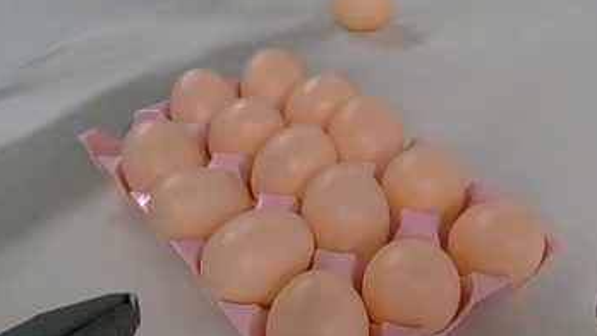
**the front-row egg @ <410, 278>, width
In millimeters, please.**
39 millimetres

